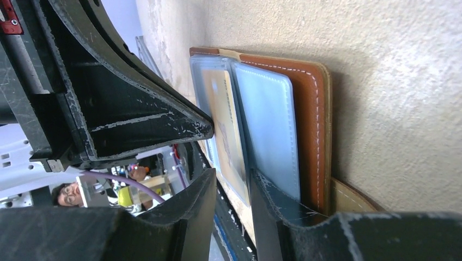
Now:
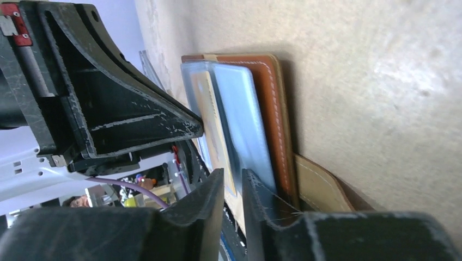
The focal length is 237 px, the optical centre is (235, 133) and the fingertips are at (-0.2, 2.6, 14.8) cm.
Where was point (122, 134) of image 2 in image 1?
[125, 134]
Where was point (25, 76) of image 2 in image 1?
[15, 70]
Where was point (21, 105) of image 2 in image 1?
[11, 103]
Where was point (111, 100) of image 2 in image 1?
[114, 97]
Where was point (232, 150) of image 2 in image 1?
[248, 156]
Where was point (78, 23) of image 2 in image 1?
[77, 8]
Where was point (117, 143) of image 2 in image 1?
[120, 144]
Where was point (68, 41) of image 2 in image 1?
[65, 29]
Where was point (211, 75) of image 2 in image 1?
[231, 75]
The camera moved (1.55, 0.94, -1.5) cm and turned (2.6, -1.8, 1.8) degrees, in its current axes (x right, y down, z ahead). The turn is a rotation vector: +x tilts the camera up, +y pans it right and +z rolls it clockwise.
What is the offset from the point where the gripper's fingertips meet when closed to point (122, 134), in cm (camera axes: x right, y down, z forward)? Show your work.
In image 1: (125, 134)
Lens distortion: small
Without the rotation = (125, 134) rotated by (-2.6, 1.8, -1.8) degrees = (134, 148)
Shift in y = 148 - 134 = 14 px
Pixels from centre = 148 - 133 = 15 px
Depth = (focal length × move down - pixels from centre × move ahead) / shift = (237 × 0.94 - 15 × (-1.5)) / 14 = (222.78 - (-22.5)) / 14 = 245.28 / 14 = 17.5 cm
Right of the camera = (x - centre x) × depth / focal length = (122 - 235) × 17.5 / 237 = -8.3 cm
Down from the camera = (y - centre y) × depth / focal length = (134 - 133) × 17.5 / 237 = 0.1 cm
Offset = (right, down, depth) - fingertips = (-8.3, 0.1, 17.5) - (-0.2, 2.6, 14.8) = (-8.1, -2.5, 2.7) cm
Between the fingers? no
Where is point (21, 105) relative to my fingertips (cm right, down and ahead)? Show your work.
In image 1: (11, 103)
Lens distortion: small
Without the rotation = (11, 103) rotated by (-2.6, 1.8, -1.8) degrees = (25, 121)
Shift in y = 121 - 105 = 16 px
Pixels from centre = 121 - 133 = -12 px
Depth = (focal length × move down - pixels from centre × move ahead) / shift = (237 × 0.94 - (-12) × (-1.5)) / 16 = (222.78 - 18) / 16 = 204.78 / 16 = 12.8 cm
Right of the camera = (x - centre x) × depth / focal length = (21 - 235) × 12.8 / 237 = -11.6 cm
Down from the camera = (y - centre y) × depth / focal length = (105 - 133) × 12.8 / 237 = -1.5 cm
Offset = (right, down, depth) - fingertips = (-11.6, -1.5, 12.8) - (-0.2, 2.6, 14.8) = (-11.4, -4.1, -2.0) cm
Between the fingers? no
